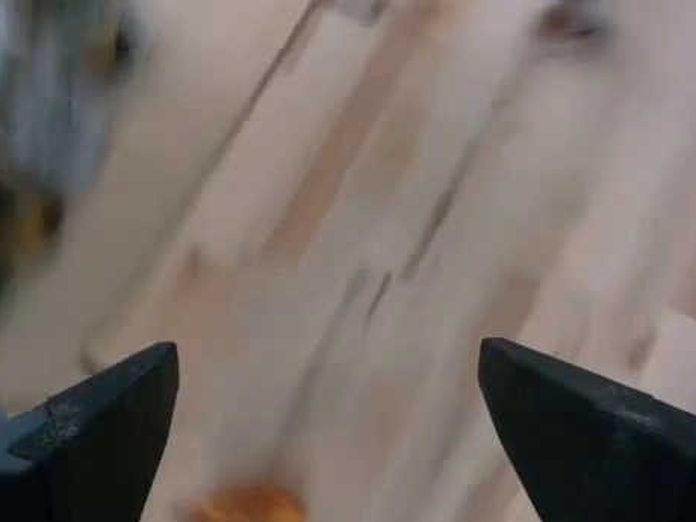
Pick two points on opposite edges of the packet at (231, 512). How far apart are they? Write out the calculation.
True size ≈ 9.4 cm
Opposite edges: (185, 512), (306, 512)
Size in the image = 306 - 185 = 121 px
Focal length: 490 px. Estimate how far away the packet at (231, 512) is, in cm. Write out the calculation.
Distance from the camera = focal length × true size / size in the image = 490 × 9.4 / 121 = 38.1 cm
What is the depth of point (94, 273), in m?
0.424
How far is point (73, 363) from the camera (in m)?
0.410
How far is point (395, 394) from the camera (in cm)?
38.1
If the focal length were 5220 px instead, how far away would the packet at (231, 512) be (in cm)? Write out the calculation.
Distance from the camera = focal length × true size / size in the image = 5220 × 9.4 / 121 = 405.5 cm
